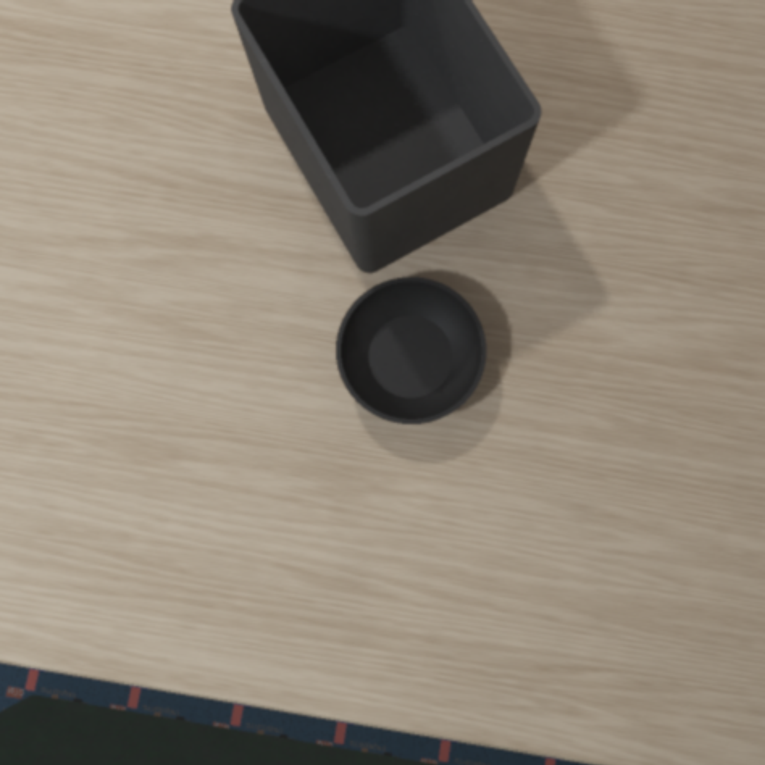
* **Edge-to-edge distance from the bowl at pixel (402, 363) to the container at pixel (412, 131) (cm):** 1.6
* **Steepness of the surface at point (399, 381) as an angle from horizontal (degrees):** 0
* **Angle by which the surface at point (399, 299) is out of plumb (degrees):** 42
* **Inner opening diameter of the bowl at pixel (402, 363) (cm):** 8.9
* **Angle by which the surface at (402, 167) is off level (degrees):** 0
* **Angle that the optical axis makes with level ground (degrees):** 80
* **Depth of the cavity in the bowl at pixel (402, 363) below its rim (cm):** 2.2
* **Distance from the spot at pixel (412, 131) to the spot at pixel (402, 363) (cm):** 16.5
